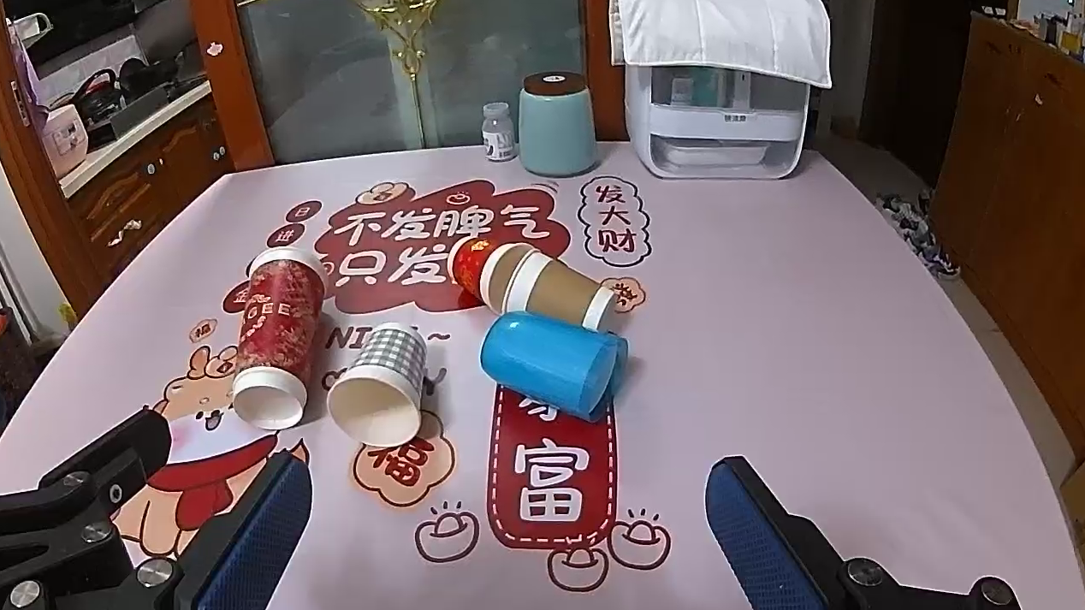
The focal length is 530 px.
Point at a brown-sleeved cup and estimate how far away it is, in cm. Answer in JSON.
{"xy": [554, 289], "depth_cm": 44.6}
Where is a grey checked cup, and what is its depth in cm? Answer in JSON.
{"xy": [382, 381], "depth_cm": 36.5}
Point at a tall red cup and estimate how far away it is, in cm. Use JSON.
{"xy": [277, 342], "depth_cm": 41.0}
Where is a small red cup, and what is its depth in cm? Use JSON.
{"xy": [474, 264], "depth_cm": 49.2}
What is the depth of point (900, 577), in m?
0.263
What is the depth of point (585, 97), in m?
0.671
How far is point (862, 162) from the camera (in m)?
2.401
